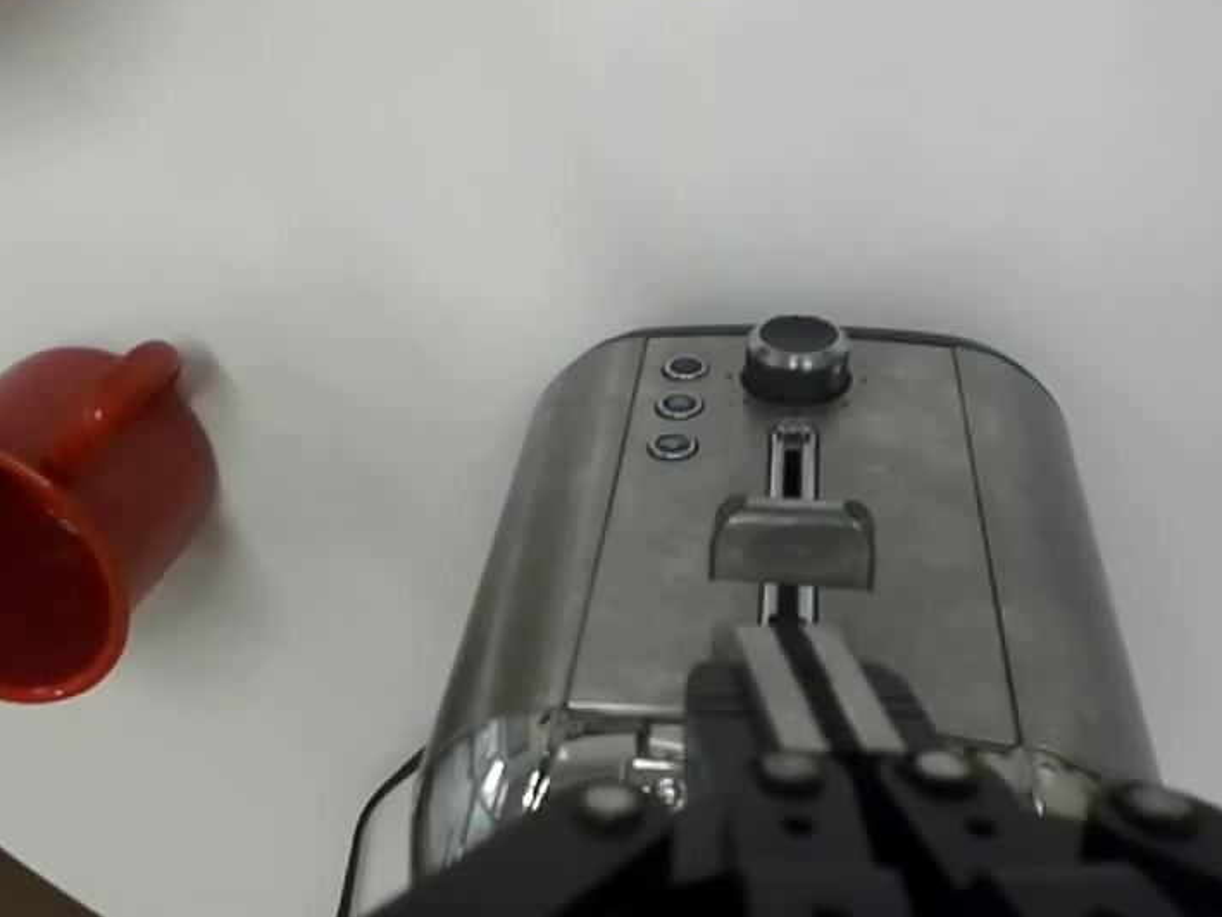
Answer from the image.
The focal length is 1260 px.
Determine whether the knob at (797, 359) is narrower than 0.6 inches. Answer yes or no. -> No.
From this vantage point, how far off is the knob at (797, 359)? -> Approx. 315 millimeters.
